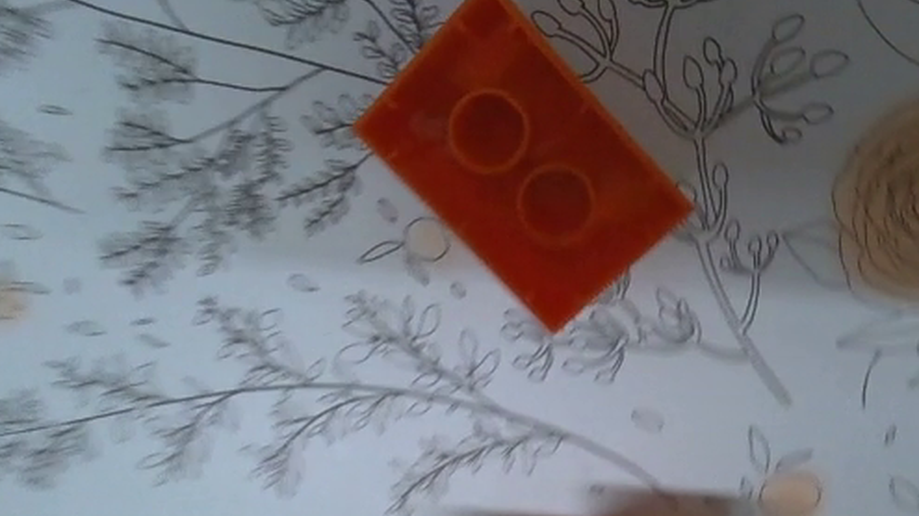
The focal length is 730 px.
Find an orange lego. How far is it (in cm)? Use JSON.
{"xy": [491, 125], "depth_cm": 11.5}
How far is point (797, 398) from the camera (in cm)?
14.8
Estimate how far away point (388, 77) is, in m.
0.134
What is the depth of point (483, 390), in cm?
15.3
